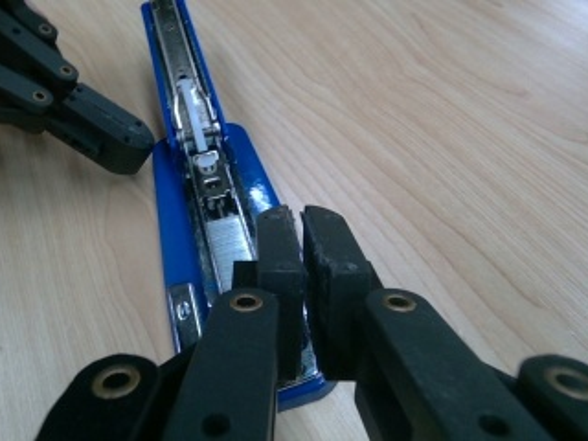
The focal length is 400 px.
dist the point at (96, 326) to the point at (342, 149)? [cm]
14.1 cm.
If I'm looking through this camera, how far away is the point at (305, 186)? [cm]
19.5 cm.
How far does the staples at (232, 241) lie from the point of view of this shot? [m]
0.143 m.
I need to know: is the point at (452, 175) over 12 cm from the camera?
Yes.
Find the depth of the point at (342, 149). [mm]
209 mm.
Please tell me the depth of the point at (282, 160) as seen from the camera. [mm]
204 mm.
